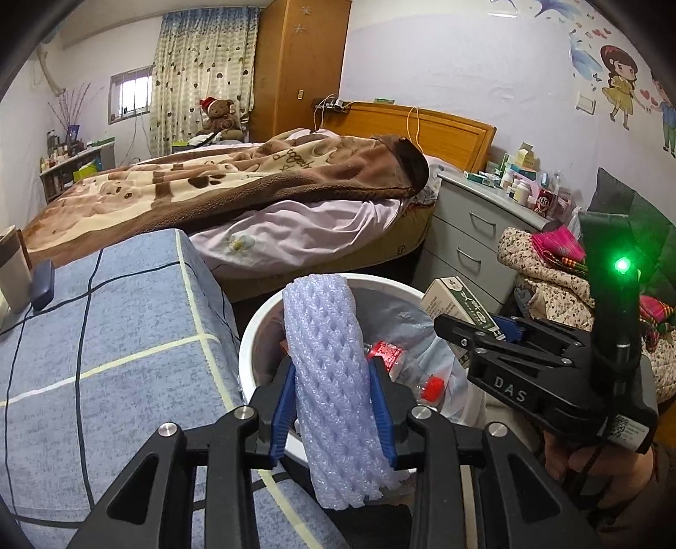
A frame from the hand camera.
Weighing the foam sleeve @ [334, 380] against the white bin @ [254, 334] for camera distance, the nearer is the foam sleeve.
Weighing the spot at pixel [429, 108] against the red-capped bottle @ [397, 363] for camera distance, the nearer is the red-capped bottle @ [397, 363].
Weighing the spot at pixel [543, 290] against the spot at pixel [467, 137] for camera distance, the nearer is the spot at pixel [543, 290].
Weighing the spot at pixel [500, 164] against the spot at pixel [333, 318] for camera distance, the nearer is the spot at pixel [333, 318].
